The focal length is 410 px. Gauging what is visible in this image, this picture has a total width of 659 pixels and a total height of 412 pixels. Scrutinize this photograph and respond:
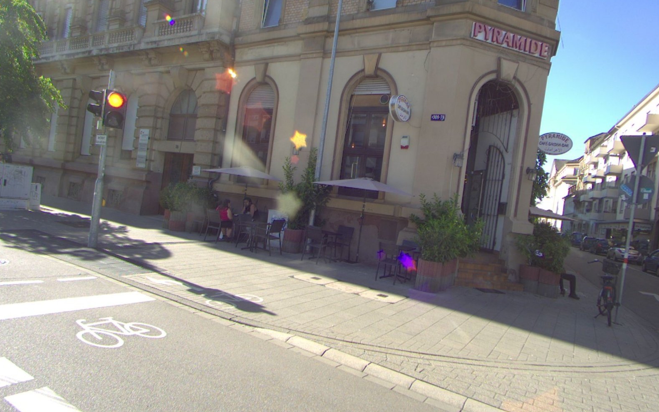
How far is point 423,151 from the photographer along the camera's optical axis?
33.3ft

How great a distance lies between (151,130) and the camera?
53.0 feet

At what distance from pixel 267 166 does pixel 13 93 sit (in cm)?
878

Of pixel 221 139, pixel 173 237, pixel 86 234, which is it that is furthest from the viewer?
pixel 221 139

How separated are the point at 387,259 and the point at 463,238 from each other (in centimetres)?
230

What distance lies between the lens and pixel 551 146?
11.6 metres

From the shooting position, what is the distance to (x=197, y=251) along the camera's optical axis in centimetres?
974

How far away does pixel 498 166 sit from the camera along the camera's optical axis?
1109cm

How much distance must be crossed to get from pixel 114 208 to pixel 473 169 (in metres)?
14.3

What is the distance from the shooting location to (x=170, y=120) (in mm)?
16263

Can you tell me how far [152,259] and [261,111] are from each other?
6802 millimetres

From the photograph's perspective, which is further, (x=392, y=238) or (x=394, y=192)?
(x=392, y=238)

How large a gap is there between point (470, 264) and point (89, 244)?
8.72m

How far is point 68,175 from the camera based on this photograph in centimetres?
1976

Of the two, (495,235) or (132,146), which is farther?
(132,146)

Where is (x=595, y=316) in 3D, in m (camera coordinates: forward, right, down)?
(8.44, 5.53, 2.22)

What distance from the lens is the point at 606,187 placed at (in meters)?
54.5

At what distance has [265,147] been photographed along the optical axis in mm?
13397

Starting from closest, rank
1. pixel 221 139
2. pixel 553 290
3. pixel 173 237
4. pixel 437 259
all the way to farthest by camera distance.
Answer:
pixel 437 259, pixel 553 290, pixel 173 237, pixel 221 139

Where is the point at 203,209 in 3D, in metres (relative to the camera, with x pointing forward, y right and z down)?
(12.38, -3.78, 0.12)

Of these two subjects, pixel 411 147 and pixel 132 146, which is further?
pixel 132 146

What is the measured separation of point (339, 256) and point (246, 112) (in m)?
5.91

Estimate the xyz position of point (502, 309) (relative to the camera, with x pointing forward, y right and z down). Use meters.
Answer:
(7.66, 3.26, 1.87)
